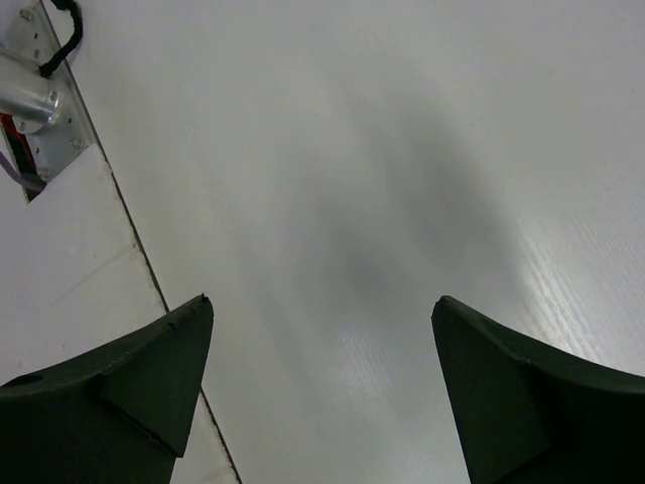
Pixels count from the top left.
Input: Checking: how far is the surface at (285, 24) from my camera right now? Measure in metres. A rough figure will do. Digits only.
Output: 0.35
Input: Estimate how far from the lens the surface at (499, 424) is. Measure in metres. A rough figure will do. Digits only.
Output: 0.09
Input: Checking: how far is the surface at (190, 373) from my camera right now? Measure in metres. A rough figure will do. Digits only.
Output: 0.12
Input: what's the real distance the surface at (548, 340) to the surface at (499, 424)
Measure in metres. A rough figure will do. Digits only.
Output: 0.21
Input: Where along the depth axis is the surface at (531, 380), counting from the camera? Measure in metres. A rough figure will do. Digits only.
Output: 0.08
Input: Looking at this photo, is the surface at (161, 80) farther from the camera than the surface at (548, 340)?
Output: yes
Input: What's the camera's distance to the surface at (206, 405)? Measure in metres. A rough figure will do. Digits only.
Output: 0.38
